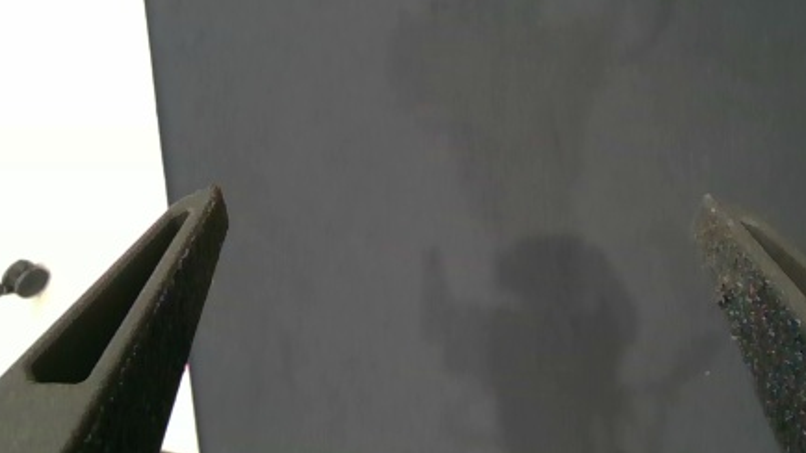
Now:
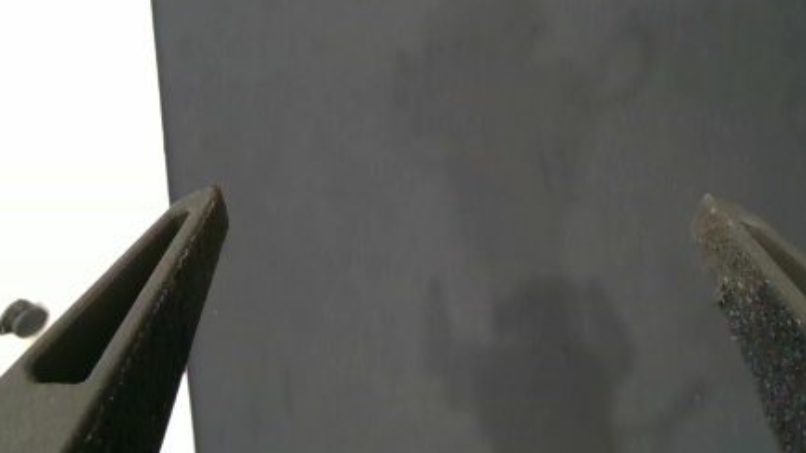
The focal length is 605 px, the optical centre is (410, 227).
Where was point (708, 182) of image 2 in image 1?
[726, 150]
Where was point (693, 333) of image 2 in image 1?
[705, 306]
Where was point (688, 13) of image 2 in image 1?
out of view
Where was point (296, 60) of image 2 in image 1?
[293, 17]
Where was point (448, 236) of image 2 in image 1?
[453, 205]
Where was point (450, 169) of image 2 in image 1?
[455, 135]
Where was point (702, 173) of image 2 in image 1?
[720, 140]
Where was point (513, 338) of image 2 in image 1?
[519, 310]
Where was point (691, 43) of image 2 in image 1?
[714, 1]
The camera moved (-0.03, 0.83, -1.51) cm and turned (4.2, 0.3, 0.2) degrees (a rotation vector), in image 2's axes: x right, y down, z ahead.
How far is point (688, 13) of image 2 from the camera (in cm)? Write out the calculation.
Same point in image 1: out of view, so can't triangulate
Depth ≈ 39.7 cm
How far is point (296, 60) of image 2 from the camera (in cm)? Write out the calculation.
Same point in image 1: (293, 17)
Lens distortion: small
Corrected for the turn = (293, 17) rotated by (-4.2, -0.3, -0.2) degrees = (292, 66)
Parallax in y = 66 - 60 = 6 px, too small to triangulate
Depth ≈ 45.1 cm
